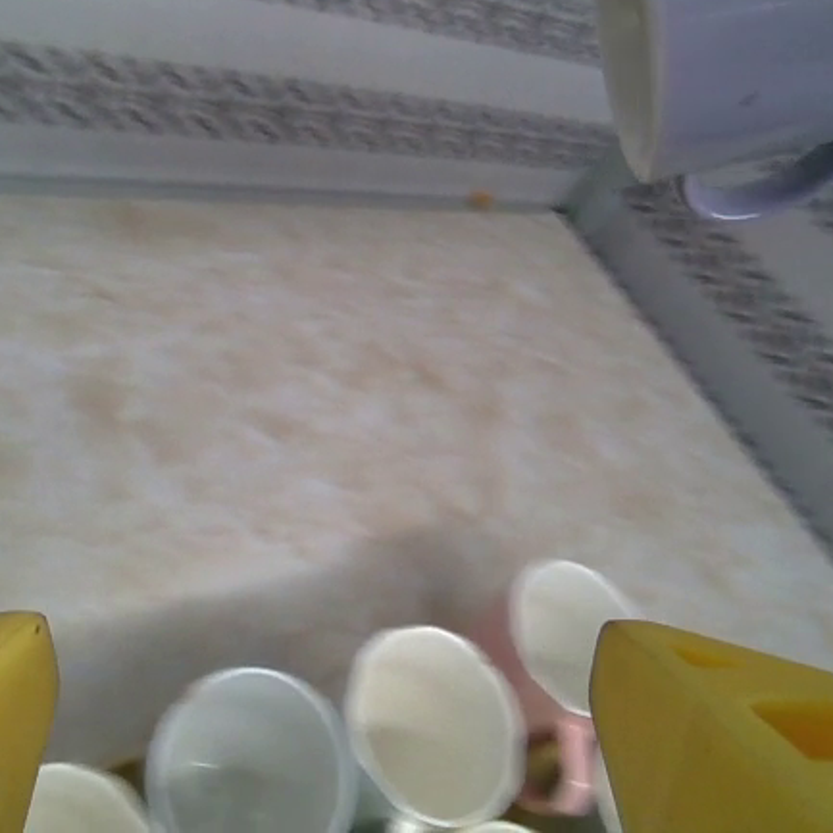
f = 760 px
In your own frame, how far and which ways do you need to move to touch the white mug @ [431, 712]?
1) 0.054 m left; 0.243 m up; 0.195 m forward
2) 0.054 m left; 0.243 m down; 0.195 m forward
3) 0.054 m right; 0.243 m up; 0.195 m forward
4) 0.054 m right; 0.243 m down; 0.195 m forward
4
